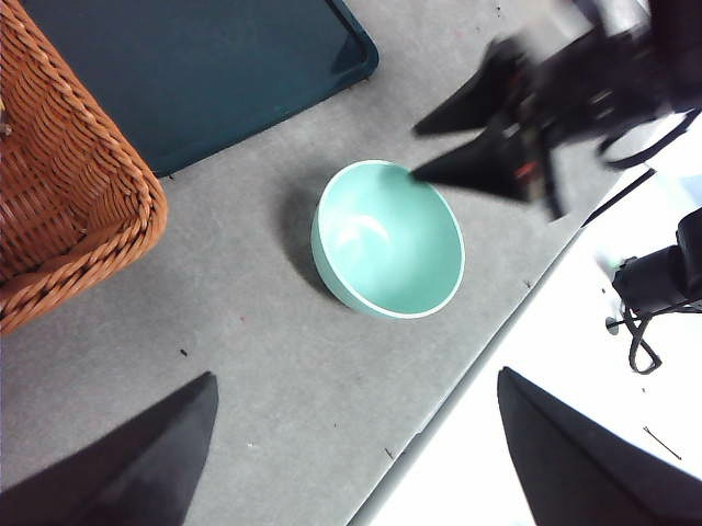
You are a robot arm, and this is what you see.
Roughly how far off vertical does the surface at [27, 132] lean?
25 deg

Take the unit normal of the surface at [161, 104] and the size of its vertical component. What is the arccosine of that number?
1 deg

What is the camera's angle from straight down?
34 deg

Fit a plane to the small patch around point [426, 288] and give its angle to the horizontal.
66 deg

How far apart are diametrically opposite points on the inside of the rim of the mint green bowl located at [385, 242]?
11.5 centimeters

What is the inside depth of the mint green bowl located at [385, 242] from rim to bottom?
5.6 centimeters

